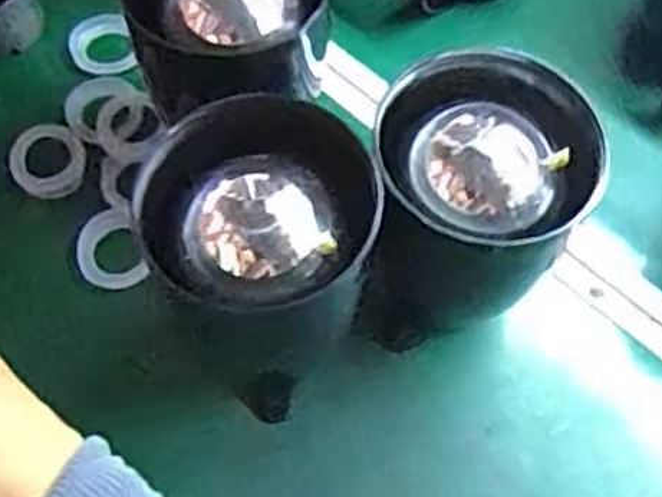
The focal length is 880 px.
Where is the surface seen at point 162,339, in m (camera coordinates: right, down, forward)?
(-0.116, 0.062, 0.625)

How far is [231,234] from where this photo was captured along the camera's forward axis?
19.47 inches

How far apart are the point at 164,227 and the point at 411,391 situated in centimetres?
21.6

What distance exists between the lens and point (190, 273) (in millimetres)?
481

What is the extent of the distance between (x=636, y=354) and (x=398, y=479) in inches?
8.53

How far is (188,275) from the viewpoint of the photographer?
18.95 inches

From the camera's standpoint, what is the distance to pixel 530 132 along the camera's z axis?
515mm

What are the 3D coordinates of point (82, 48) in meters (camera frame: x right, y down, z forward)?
(-0.209, -0.169, 0.741)

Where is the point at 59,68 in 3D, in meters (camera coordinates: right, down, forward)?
(-0.230, -0.154, 0.749)

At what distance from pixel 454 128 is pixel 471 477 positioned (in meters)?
0.239

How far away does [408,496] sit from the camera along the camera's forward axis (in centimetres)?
59.6

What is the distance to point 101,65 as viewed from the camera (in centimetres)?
72.5

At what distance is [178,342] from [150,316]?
3.0cm

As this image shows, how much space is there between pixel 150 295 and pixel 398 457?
0.679 feet

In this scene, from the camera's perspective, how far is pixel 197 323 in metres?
0.615

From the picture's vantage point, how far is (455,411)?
0.604m

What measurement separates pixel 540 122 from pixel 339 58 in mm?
236

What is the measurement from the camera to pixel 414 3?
0.733 metres
